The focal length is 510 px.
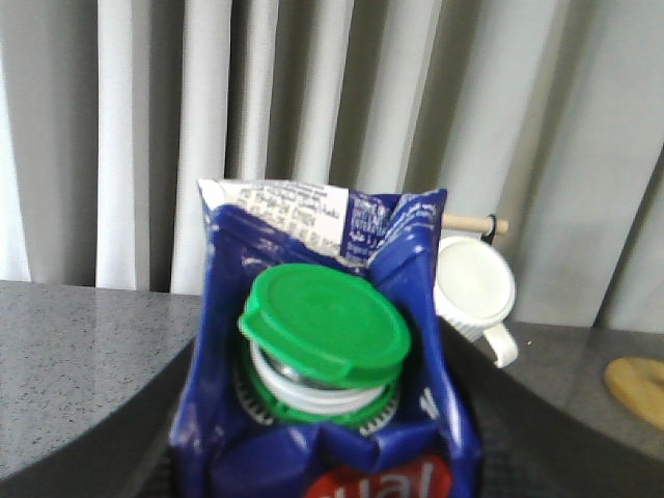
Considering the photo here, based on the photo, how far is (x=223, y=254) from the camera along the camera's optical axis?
0.105 meters

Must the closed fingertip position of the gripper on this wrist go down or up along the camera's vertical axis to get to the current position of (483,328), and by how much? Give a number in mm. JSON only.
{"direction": "down", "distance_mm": 42}

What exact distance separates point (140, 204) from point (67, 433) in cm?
25.3

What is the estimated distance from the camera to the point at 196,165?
0.551 m

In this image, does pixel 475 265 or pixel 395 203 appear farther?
pixel 475 265

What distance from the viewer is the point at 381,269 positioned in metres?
0.115

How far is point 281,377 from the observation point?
3.38 inches

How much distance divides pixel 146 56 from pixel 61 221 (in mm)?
211

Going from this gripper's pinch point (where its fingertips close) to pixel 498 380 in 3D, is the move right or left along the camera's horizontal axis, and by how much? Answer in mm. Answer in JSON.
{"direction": "right", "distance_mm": 28}

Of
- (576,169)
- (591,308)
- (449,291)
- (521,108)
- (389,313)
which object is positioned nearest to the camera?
(389,313)

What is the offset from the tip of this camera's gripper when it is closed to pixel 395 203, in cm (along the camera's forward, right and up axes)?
(1.4, 1.7, 3.9)

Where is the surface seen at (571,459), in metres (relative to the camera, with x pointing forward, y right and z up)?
(0.063, 0.029, -0.028)

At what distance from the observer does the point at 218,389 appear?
0.088 meters

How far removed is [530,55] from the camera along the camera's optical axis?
0.535 meters

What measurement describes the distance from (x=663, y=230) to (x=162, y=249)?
62.6 cm

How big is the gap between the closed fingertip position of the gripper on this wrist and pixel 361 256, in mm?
28

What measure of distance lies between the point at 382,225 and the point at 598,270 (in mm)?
623

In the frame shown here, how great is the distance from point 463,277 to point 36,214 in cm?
45.2

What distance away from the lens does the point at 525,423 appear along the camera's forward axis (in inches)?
2.86

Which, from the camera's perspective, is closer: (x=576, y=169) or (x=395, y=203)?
(x=395, y=203)

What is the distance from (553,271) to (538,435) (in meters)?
0.650

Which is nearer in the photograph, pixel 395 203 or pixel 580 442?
pixel 580 442

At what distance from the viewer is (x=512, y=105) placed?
0.555 metres

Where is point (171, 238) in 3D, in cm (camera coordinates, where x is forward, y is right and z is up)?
(61.6, -19.3, -1.2)

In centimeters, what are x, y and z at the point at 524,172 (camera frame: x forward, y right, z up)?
(65.4, 24.5, 7.1)

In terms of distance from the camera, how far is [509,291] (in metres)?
0.397

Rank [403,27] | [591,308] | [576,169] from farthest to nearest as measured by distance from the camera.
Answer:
[591,308] → [576,169] → [403,27]
